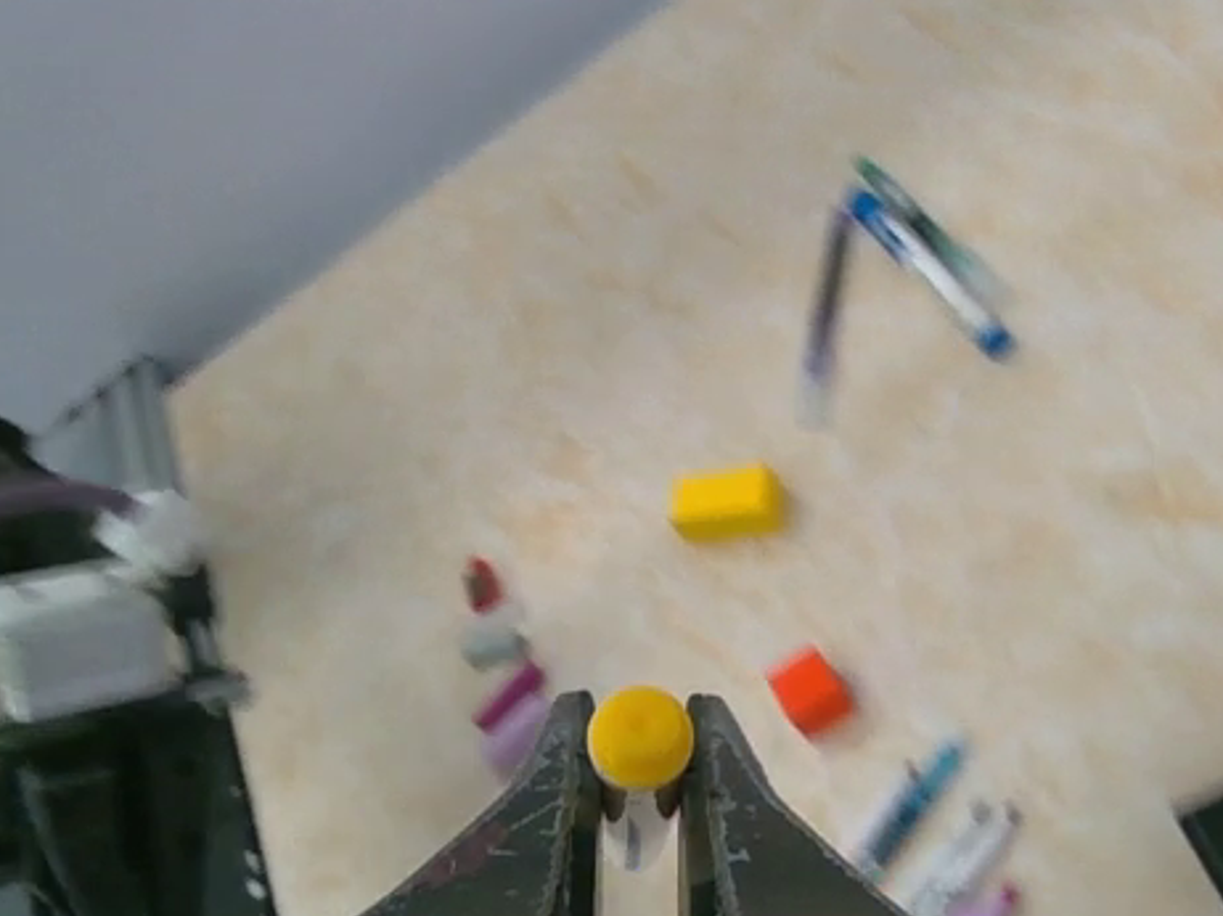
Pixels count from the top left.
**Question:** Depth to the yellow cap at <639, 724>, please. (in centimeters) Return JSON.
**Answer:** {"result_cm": 13.1}

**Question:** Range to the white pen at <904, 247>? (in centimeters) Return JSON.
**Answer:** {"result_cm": 59.5}

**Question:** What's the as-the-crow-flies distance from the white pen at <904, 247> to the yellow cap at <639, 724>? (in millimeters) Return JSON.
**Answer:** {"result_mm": 512}

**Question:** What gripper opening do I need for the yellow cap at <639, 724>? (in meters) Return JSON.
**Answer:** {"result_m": 0.011}

